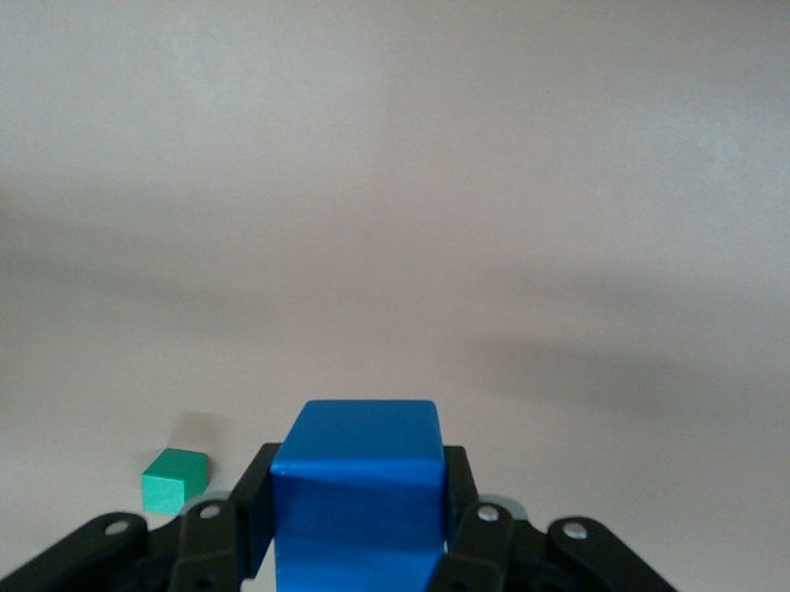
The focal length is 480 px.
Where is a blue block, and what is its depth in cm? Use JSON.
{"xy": [358, 468], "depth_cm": 12.8}
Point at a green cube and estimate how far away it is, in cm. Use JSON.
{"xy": [177, 477], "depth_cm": 50.3}
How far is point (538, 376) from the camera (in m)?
0.484
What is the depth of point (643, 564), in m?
0.097
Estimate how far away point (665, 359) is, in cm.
46.9
